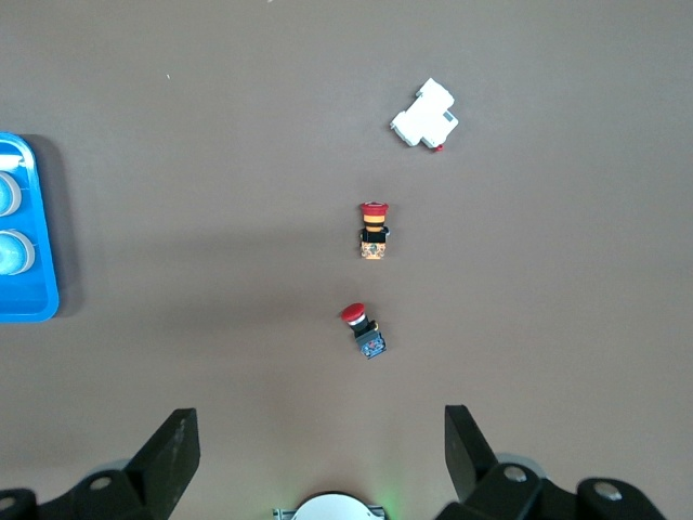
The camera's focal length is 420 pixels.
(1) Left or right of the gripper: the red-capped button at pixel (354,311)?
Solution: right
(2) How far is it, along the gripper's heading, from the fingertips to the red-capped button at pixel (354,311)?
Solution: about 44.1cm
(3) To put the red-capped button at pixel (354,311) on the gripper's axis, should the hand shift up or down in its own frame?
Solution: down
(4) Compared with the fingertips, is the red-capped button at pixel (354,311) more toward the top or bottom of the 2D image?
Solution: top
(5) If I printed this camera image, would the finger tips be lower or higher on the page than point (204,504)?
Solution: higher
